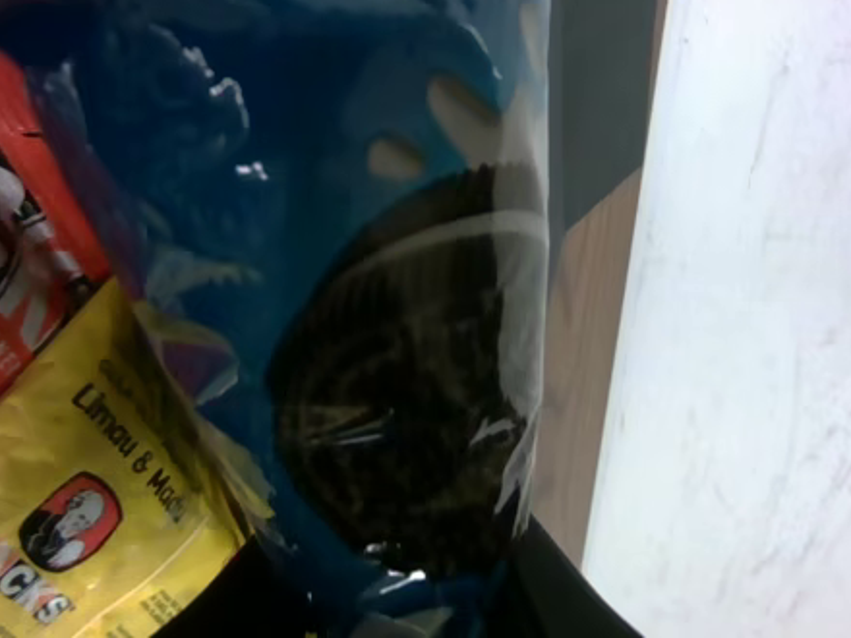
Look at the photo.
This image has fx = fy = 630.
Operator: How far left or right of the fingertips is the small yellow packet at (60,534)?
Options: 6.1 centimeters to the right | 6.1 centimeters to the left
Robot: 6.1 centimeters to the left
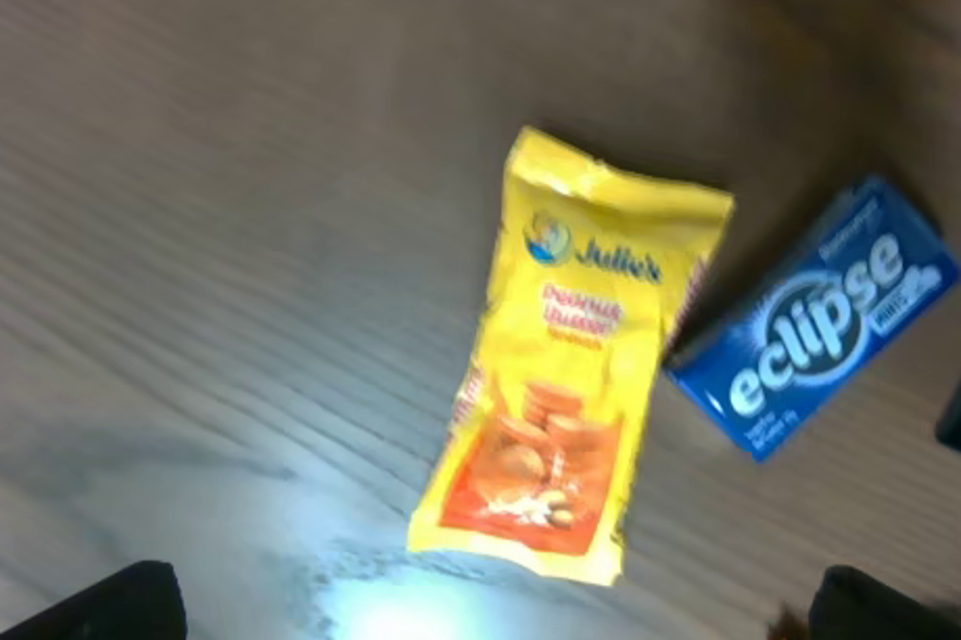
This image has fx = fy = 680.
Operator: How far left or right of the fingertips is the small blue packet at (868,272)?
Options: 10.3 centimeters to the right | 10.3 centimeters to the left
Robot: 10.3 centimeters to the right
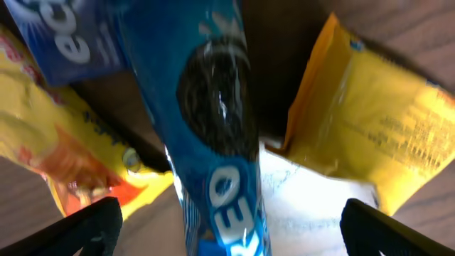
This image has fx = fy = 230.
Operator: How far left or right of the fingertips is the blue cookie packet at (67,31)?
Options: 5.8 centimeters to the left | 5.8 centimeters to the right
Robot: 5.8 centimeters to the left
